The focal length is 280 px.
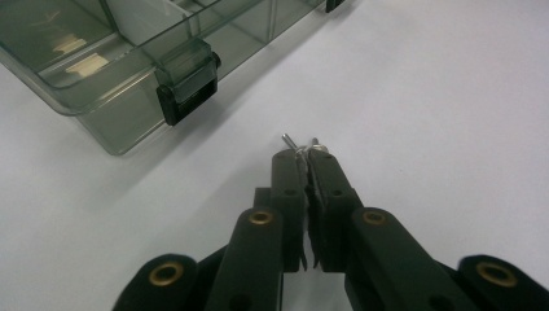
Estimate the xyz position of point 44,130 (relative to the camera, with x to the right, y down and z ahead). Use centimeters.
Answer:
(-9.6, -1.1, 11.7)

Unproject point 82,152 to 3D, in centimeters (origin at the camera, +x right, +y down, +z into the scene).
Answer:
(-7.8, -0.1, 11.3)

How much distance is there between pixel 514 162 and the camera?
0.13 metres

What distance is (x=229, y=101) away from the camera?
0.13 metres

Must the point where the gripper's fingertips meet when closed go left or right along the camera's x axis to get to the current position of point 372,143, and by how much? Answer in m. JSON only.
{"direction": "right", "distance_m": 0.036}

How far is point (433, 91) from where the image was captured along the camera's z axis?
5.97 inches

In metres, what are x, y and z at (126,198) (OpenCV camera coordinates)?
(-0.056, 0.016, 0.106)

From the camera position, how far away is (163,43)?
3.64 inches

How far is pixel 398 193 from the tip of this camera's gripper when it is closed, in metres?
0.04

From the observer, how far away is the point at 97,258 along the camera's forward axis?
0.312ft

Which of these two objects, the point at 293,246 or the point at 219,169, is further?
the point at 219,169

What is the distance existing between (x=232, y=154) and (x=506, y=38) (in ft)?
0.65

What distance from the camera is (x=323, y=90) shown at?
143 millimetres

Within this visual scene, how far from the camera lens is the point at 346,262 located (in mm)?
74

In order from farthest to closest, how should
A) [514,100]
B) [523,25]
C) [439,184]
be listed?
[523,25]
[514,100]
[439,184]

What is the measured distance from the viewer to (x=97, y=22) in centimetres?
14.3

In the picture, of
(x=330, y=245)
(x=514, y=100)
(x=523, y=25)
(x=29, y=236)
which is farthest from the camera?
(x=523, y=25)

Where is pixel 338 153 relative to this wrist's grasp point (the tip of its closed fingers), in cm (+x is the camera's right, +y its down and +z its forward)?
(1.9, -0.8, 1.2)

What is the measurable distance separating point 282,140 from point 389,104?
6.1cm

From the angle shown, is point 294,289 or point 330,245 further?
point 294,289

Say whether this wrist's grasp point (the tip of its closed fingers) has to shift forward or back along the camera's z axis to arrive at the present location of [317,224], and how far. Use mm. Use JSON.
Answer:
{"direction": "back", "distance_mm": 35}

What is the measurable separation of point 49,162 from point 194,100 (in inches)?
2.42

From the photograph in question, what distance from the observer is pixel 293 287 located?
97 millimetres

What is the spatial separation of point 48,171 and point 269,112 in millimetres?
93

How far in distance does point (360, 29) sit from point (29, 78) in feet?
0.54

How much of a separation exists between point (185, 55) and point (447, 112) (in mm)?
130
